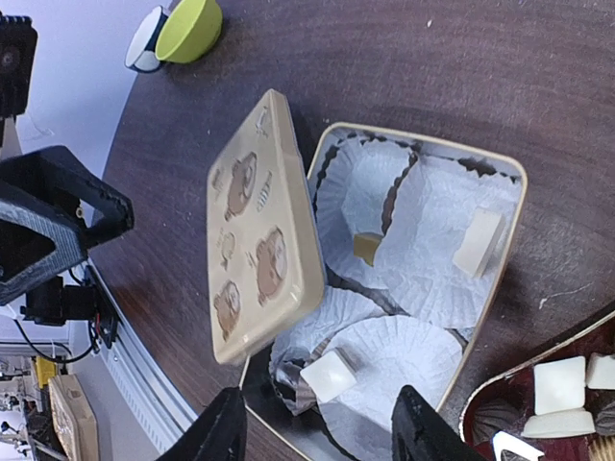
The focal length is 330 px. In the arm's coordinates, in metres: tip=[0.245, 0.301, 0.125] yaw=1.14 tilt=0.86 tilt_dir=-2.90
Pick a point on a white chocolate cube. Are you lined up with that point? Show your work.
White chocolate cube: at (330, 376)
Spot straight below the gripper: (422, 351)
Error right in the picture ≈ -0.055 m
Error up in the picture ≈ -0.015 m
Picture right, in the arm's axes = (cos(yaw), sin(yaw)) = (cos(1.14), sin(1.14)) = (0.418, 0.909)
Picture up, in the arm's axes = (-sin(yaw), cos(yaw)) = (-0.909, 0.418)
Move = error right × picture right + error up × picture up = -0.055 × (0.418, 0.909) + (-0.015) × (-0.909, 0.418) = (-0.009, -0.056) m
Target = tip + move = (0.245, 0.301) + (-0.009, -0.056) = (0.236, 0.245) m
Length of the move = √((-0.009)² + (-0.056)²) = 0.057 m
Lined up (within 0.02 m)? 0.057 ≥ 0.02, so no
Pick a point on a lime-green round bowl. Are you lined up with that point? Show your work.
Lime-green round bowl: at (190, 31)
Spot straight below the gripper: (422, 351)
Error right in the picture ≈ -0.206 m
Error up in the picture ≈ 0.336 m
Picture right, in the arm's axes = (cos(yaw), sin(yaw)) = (cos(1.14), sin(1.14)) = (0.418, 0.909)
Picture up, in the arm's axes = (-sin(yaw), cos(yaw)) = (-0.909, 0.418)
Move = error right × picture right + error up × picture up = -0.206 × (0.418, 0.909) + 0.336 × (-0.909, 0.418) = (-0.392, -0.047) m
Target = tip + move = (0.245, 0.301) + (-0.392, -0.047) = (-0.147, 0.254) m
Length of the move = √((-0.392)² + (-0.047)²) = 0.395 m
Lined up (within 0.02 m)? 0.395 ≥ 0.02, so no
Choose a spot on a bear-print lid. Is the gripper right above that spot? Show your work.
Bear-print lid: at (265, 271)
Spot straight below the gripper: (422, 351)
Error right in the picture ≈ -0.061 m
Error up in the picture ≈ 0.049 m
Picture right, in the arm's axes = (cos(yaw), sin(yaw)) = (cos(1.14), sin(1.14)) = (0.418, 0.909)
Picture up, in the arm's axes = (-sin(yaw), cos(yaw)) = (-0.909, 0.418)
Move = error right × picture right + error up × picture up = -0.061 × (0.418, 0.909) + 0.049 × (-0.909, 0.418) = (-0.070, -0.035) m
Target = tip + move = (0.245, 0.301) + (-0.070, -0.035) = (0.175, 0.266) m
Length of the move = √((-0.070)² + (-0.035)²) = 0.078 m
Lined up (within 0.02 m)? 0.078 ≥ 0.02, so no
